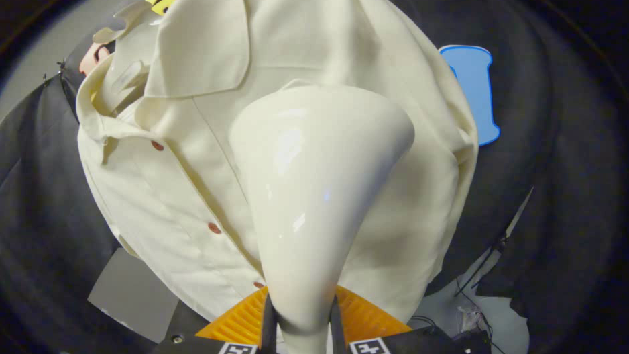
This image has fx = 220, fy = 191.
measured depth of point <130, 291>: 338 mm
depth margin point <471, 267> over point <129, 286>: 591 mm
point <460, 295>/the grey panel at <135, 294> closer to camera: the grey panel at <135, 294>
real distance point <471, 267> to the grey panel at <135, 294>: 1541 mm
which farther point <119, 201> or point <221, 279>: point <221, 279>
point-to-point distance point <129, 286>–point <221, 279>: 460 mm
point <192, 190> observed depth: 139 mm
